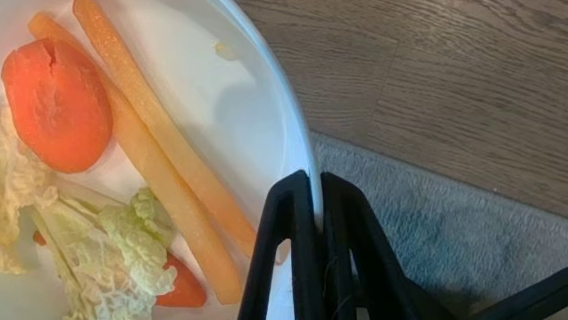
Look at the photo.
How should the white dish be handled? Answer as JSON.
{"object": "white dish", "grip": "firmly by the rim", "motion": "slow", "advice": "keep it level so the food doesn't spill"}
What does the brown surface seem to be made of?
It seems to be made of wood.
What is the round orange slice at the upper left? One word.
Carrot
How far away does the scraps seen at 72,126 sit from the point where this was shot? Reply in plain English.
The scraps seen at 72,126 has a depth from the camera of 152 millimetres.
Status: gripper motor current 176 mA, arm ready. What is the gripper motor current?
176 mA
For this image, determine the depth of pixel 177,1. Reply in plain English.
The depth of pixel 177,1 is 140 millimetres.
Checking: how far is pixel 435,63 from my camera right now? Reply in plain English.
Seen from the camera, pixel 435,63 lies at a depth of 731 millimetres.
